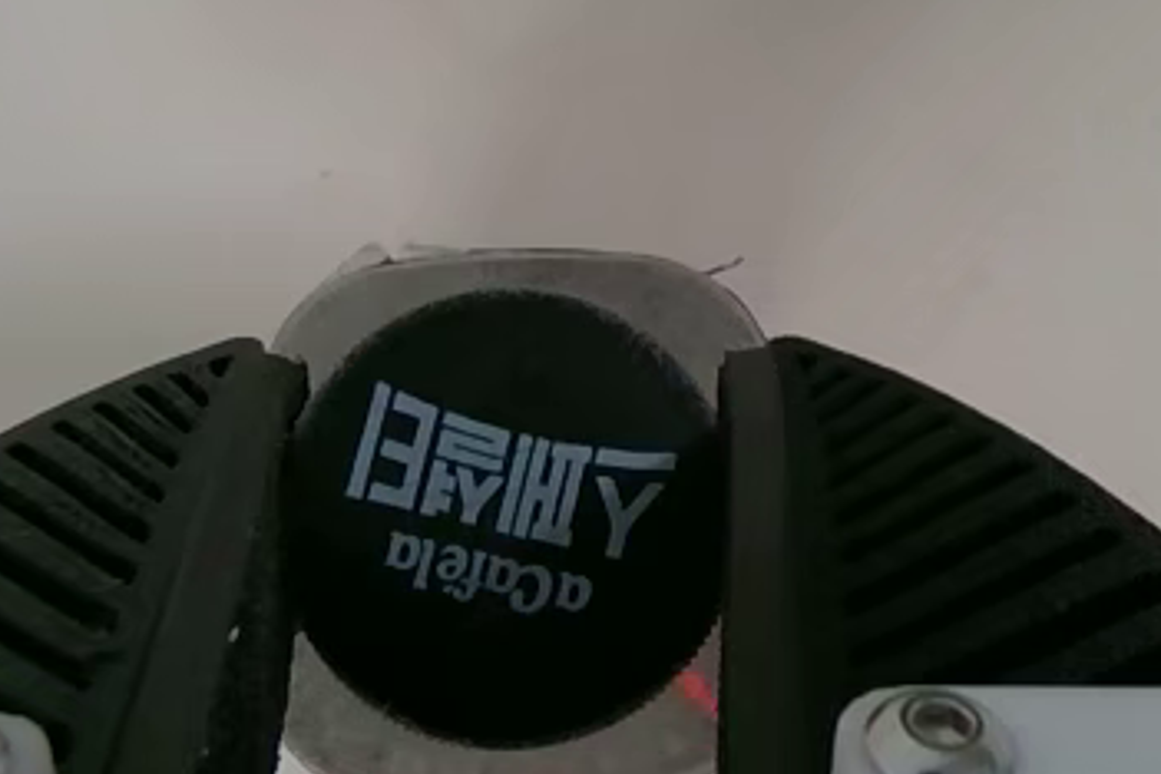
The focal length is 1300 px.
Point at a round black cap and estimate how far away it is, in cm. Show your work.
Pixel: (507, 481)
Edge pixels: (504, 292), (504, 745)
Apparent span = 745 - 292 = 453 px
Actual span ≈ 3.8 cm
Depth = focal length * actual span / apparent span = 1300 * 3.8 / 453 = 10.9 cm
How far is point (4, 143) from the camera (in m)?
0.29
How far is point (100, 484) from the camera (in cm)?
10.0
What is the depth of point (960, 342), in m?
0.29
